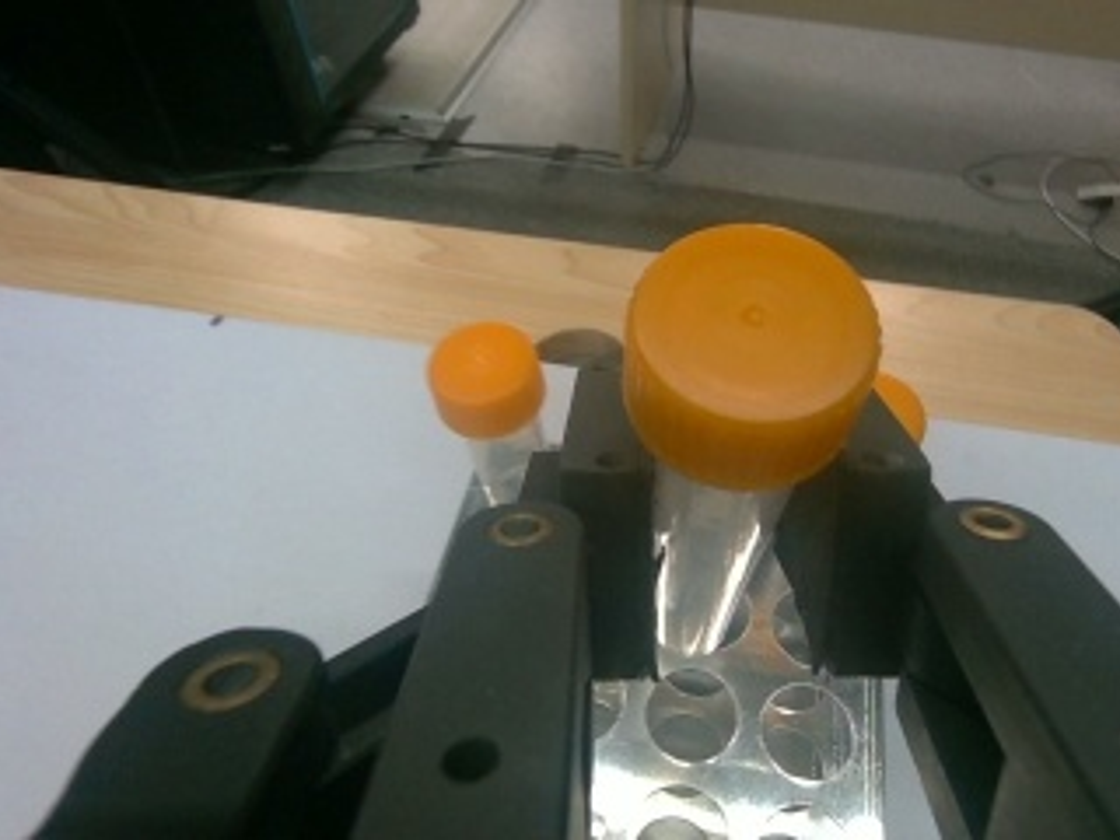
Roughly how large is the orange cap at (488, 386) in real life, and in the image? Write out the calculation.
True span ≈ 2.1 cm
Edges: (468, 325), (503, 431)
Span in the image = √((503 − 468)² + (431 − 325)²) = 112 px
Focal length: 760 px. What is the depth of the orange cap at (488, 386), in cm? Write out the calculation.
Distance = focal length × true span ÷ span in the image = 760 × 2.1 ÷ 112 = 14.2 cm
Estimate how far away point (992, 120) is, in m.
1.76
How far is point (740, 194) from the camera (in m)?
1.54
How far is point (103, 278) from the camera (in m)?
0.37
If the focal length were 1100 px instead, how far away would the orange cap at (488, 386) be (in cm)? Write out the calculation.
Distance = focal length × true span ÷ span in the image = 1100 × 2.1 ÷ 112 = 20.6 cm
